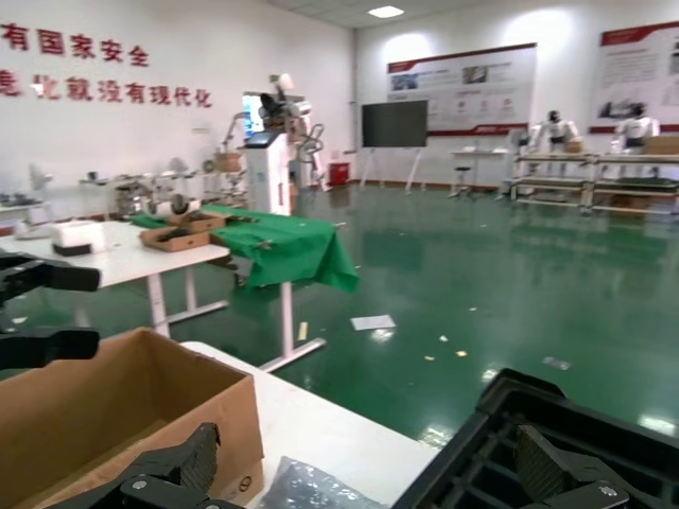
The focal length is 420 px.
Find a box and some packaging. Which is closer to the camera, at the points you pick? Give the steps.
Box: at (192, 241), depth ~ 172.0 cm
Packaging: at (659, 145), depth ~ 535.7 cm
Depths: 172.0 < 535.7
Answer: box
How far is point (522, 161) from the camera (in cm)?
668.7
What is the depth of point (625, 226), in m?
5.493
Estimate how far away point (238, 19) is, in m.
7.231
